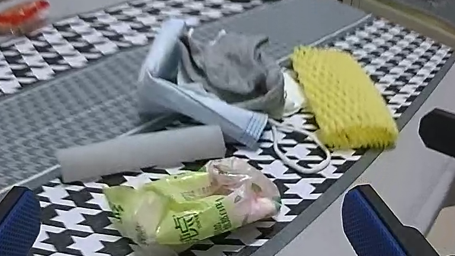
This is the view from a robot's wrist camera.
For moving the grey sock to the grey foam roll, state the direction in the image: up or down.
Down
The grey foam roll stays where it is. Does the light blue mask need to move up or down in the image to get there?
Down
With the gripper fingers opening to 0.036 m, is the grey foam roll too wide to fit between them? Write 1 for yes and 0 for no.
0
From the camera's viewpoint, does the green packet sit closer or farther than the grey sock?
Closer
